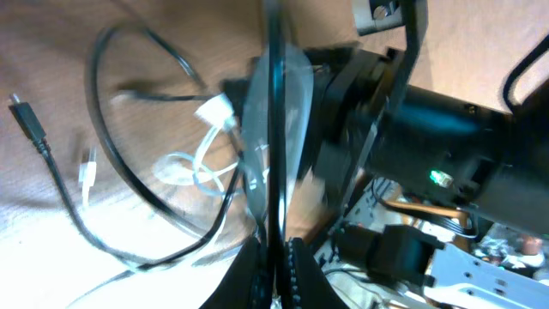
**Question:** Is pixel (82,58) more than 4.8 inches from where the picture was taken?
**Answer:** yep

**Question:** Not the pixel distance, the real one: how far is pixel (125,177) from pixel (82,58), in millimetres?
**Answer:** 108 millimetres

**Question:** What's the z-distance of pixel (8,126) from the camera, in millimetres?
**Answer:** 204 millimetres

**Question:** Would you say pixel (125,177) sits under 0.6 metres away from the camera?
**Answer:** yep

